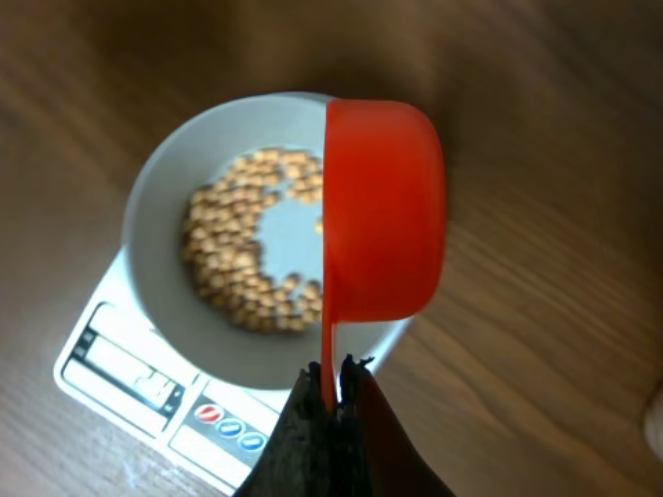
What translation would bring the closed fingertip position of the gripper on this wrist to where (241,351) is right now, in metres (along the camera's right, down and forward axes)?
(-0.039, 0.013, 0.110)

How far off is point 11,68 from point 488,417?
1.149 ft

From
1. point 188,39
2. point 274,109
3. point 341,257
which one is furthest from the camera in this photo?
point 188,39

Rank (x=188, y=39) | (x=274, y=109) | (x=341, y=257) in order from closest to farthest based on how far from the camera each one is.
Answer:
(x=341, y=257), (x=274, y=109), (x=188, y=39)

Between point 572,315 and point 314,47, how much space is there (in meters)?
0.219

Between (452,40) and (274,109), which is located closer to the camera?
(274,109)

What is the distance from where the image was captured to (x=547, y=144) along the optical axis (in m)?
0.263

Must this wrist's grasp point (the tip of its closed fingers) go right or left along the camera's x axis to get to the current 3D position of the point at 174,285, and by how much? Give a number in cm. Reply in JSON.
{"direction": "left", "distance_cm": 6.9}

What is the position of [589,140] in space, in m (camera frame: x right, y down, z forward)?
(0.151, -0.063, 0.263)

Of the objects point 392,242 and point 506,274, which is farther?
point 506,274

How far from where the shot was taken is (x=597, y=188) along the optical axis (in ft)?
0.868

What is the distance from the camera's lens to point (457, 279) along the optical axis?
0.266m

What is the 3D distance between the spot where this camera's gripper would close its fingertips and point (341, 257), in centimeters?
3.3

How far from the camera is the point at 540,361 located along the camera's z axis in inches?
10.59

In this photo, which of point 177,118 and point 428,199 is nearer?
point 428,199

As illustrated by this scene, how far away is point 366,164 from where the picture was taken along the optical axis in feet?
0.340

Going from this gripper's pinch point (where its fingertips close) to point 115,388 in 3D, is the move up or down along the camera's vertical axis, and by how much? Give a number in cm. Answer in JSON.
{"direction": "down", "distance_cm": 4.5}

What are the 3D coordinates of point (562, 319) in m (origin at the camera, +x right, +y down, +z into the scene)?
(0.137, 0.042, 0.268)

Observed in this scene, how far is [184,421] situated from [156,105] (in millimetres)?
183

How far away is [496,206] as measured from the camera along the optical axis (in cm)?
26.4

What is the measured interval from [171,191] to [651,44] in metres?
0.280

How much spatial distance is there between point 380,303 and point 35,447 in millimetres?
273

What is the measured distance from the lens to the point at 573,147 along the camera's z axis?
0.863 feet

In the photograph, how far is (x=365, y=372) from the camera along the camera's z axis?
87mm

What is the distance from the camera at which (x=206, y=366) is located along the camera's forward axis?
0.604 feet

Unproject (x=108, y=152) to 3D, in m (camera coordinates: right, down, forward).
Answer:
(-0.131, -0.056, 0.259)
